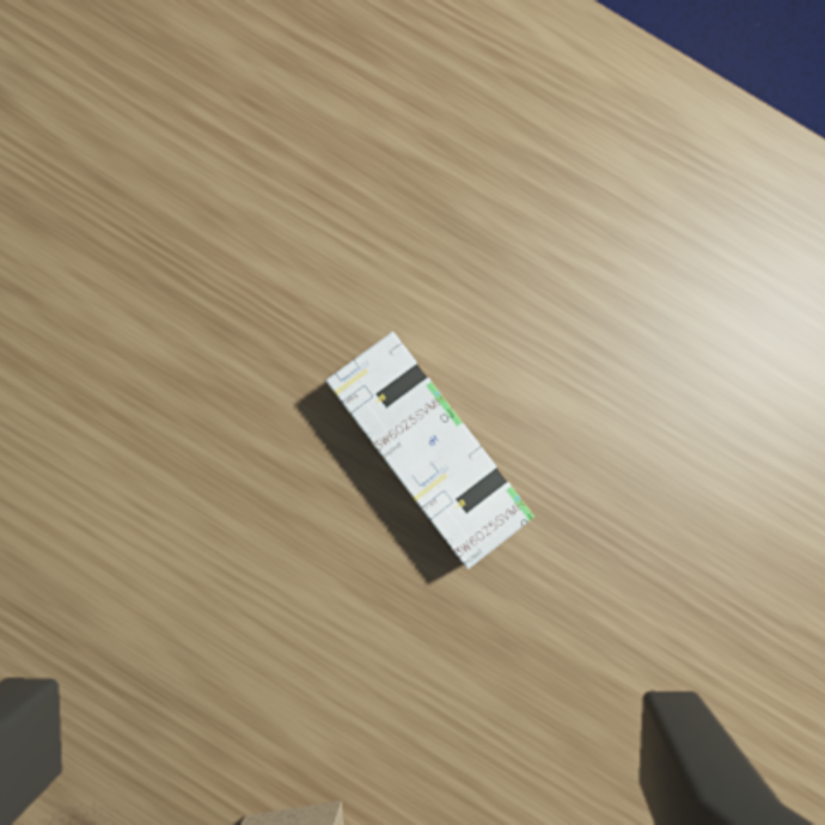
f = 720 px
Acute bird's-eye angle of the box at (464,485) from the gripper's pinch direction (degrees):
51
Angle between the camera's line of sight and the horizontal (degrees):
82
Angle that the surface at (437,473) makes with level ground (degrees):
0
